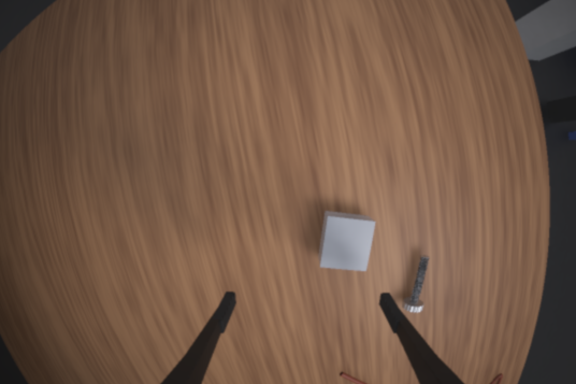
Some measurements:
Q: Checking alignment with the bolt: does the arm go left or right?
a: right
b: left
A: a
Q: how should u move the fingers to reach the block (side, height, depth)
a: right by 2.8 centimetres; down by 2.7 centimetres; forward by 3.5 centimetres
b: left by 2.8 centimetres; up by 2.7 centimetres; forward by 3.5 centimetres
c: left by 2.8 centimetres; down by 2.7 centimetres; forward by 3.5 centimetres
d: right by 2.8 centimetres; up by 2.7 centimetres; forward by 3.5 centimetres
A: d
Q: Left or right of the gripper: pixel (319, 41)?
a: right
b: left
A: a
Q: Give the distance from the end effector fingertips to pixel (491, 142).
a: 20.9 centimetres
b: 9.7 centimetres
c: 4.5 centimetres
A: a
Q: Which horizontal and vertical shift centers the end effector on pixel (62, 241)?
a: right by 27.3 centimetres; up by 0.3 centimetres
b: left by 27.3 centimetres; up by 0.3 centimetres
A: b
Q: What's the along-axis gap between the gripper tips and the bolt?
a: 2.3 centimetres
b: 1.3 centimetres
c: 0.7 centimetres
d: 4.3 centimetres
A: d
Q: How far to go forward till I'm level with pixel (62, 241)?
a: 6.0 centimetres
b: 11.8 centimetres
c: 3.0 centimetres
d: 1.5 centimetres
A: a
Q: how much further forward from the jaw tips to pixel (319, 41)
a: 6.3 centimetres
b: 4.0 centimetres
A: a
